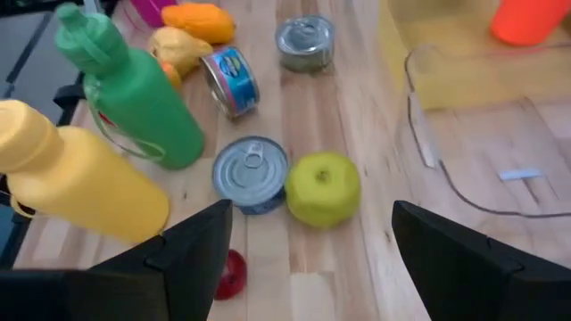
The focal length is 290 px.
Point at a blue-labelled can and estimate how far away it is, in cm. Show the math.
Pixel: (251, 163)
Opposite edges: (250, 136), (250, 214)
Size in the image = 214 − 136 = 78 px
Physical size ≈ 9.0 cm
Depth = focal length × physical size ÷ size in the image = 290 × 9.0 ÷ 78 = 33.5 cm
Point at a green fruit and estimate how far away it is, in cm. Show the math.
Pixel: (322, 183)
Opposite edges: (322, 152), (322, 227)
Size in the image = 227 − 152 = 75 px
Physical size ≈ 7.1 cm
Depth = focal length × physical size ÷ size in the image = 290 × 7.1 ÷ 75 = 27.5 cm
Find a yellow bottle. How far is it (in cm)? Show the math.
Pixel: (72, 179)
Opposite edges: (59, 217), (94, 135)
Size in the image = √((94 − 59)² + (217 − 135)²) = 89 px
Physical size ≈ 7.1 cm
Depth = focal length × physical size ÷ size in the image = 290 × 7.1 ÷ 89 = 23.1 cm
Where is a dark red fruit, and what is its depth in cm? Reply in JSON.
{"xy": [235, 275], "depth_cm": 26.3}
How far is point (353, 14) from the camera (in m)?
0.473
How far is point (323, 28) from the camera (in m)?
0.413
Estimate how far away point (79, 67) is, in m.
0.237
